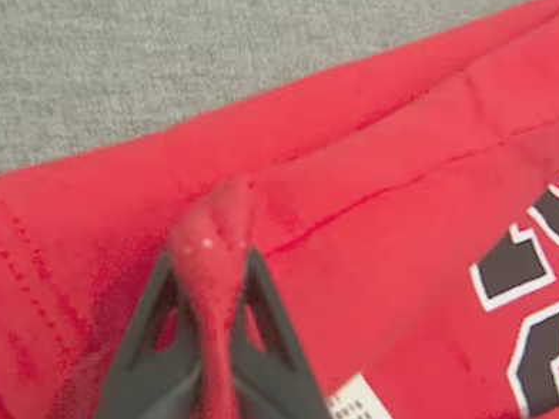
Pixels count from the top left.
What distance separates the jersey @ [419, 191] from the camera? 6.6in
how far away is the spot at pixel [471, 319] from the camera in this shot 7.0in
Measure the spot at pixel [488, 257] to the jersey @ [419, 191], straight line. 1.3in
